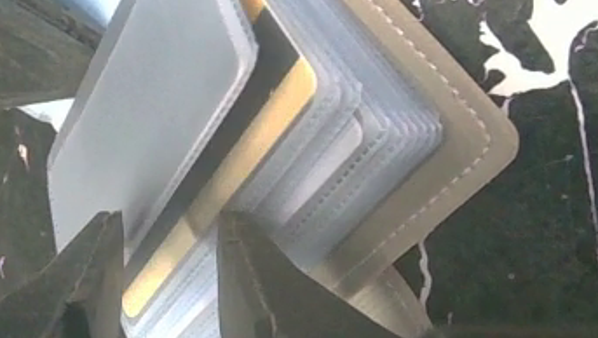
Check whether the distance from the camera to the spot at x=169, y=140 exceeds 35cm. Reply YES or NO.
NO
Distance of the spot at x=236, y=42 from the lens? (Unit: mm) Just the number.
126
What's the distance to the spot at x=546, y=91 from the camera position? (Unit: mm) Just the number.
133
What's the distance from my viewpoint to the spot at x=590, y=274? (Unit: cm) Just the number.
13.8
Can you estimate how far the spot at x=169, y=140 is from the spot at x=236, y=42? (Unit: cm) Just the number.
2.6
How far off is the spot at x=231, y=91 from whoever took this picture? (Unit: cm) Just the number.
12.6
